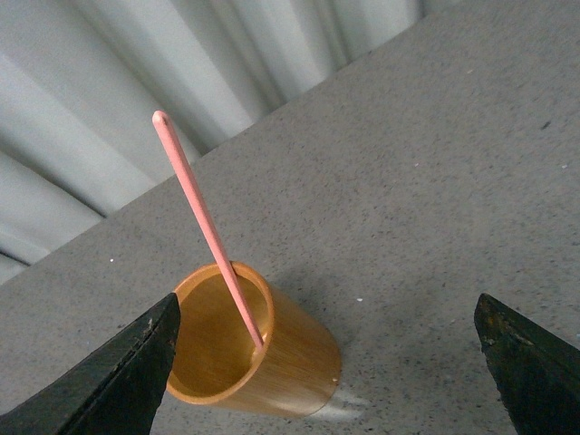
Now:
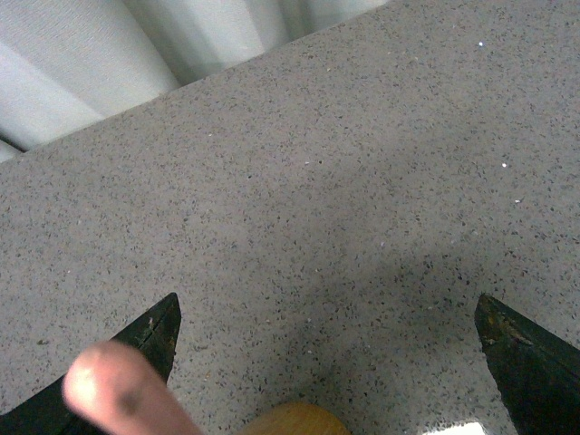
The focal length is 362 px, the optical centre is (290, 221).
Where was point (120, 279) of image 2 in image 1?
[171, 273]
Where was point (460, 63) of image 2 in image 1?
[369, 96]
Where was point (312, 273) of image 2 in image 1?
[292, 235]
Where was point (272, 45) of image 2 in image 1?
[256, 117]
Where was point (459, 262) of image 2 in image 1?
[383, 203]
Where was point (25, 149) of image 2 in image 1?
[106, 216]
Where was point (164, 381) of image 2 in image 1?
on the gripper
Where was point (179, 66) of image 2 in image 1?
[201, 144]
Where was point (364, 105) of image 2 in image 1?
[314, 134]
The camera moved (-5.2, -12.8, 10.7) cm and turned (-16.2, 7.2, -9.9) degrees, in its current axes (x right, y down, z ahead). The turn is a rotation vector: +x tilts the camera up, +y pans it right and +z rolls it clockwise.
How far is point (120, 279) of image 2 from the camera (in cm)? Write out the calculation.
Same point in image 1: (171, 273)
Lens distortion: small
Corrected for the turn = (171, 273) rotated by (16.2, -7.2, 9.9) degrees = (118, 144)
Disparity in y = 144 - 279 = -135 px
Pixels from centre = 144 - 221 = -77 px
Depth = (focal length * move down - pixels from centre * move ahead) / disparity = (362 * (-12.8) - (-77) * 10.7) / (-135) = (-4633.6 - (-823.9)) / (-135) = -3809.7 / (-135) = 28.2 cm
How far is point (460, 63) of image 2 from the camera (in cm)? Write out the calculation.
Same point in image 1: (369, 96)
Lens distortion: small
Corrected for the turn = (369, 96) rotated by (16.2, -7.2, 9.9) degrees = (363, -15)
Disparity in x = 363 - 460 = -97 px
Pixels from centre = 363 - 290 = 73 px
Depth = (focal length * move right - pixels from centre * move ahead) / disparity = (362 * (-5.2) - 73 * 10.7) / (-97) = (-1882.4 - 781.1) / (-97) = -2663.5 / (-97) = 27.5 cm
